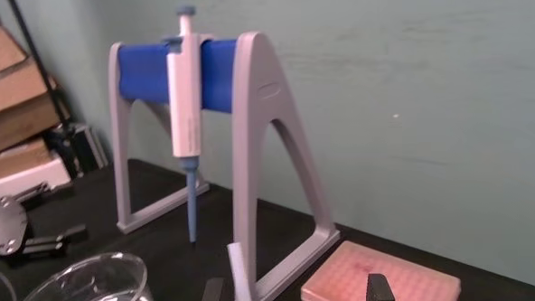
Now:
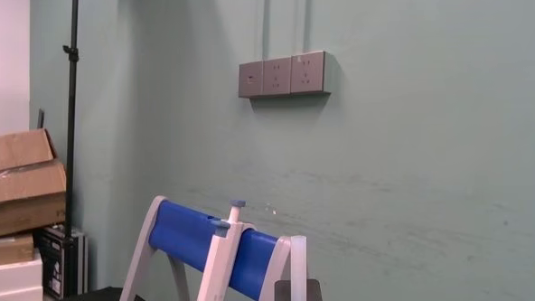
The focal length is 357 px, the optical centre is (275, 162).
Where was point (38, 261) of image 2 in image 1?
[57, 161]
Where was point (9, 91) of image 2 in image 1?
out of view
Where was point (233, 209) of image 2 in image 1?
[183, 19]
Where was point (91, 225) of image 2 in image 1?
[94, 117]
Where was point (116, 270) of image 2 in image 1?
[130, 152]
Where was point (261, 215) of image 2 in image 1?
hidden
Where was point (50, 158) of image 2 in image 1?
[22, 58]
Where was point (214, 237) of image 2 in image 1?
[169, 56]
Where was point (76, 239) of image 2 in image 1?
[82, 132]
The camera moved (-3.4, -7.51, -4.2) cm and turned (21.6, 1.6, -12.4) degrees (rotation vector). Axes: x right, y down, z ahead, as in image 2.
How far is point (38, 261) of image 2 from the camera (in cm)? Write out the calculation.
Same point in image 1: (57, 161)
Lens distortion: small
Corrected for the turn = (57, 161) rotated by (-21.6, -1.6, 12.4) degrees = (23, 249)
Parallax in x = 23 − 38 = -15 px
Pixels from centre = 23 − 275 = -252 px
Depth = (focal length × move right − pixels from centre × move ahead) ÷ parallax = (357 × (-3.4) − (-252) × (-4.2)) ÷ (-15) = (-1213.8 − 1058.4) ÷ (-15) = -2272.2 ÷ (-15) = 151.5 cm
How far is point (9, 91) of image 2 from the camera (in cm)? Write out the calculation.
Same point in image 1: out of view, so can't triangulate
Depth ≈ 223.5 cm
